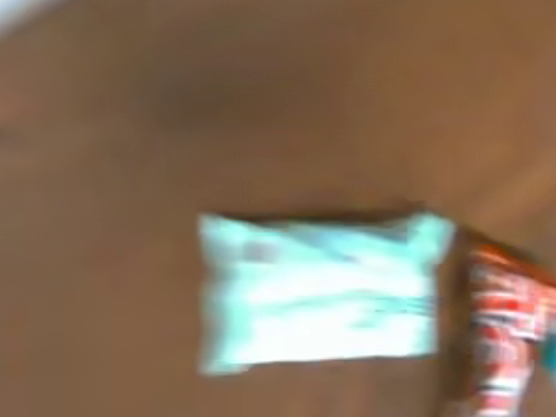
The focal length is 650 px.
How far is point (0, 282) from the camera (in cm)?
37.2
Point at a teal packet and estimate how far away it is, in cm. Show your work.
Pixel: (322, 284)
Opposite edges: (206, 295), (434, 293)
Apparent span = √((434 - 206)² + (295 - 293)²) = 228 px
Real span ≈ 13.0 cm
Distance from the camera = focal length × real span / apparent span = 650 × 13.0 / 228 = 37.1 cm
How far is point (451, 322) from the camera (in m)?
0.363
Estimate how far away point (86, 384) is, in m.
0.349
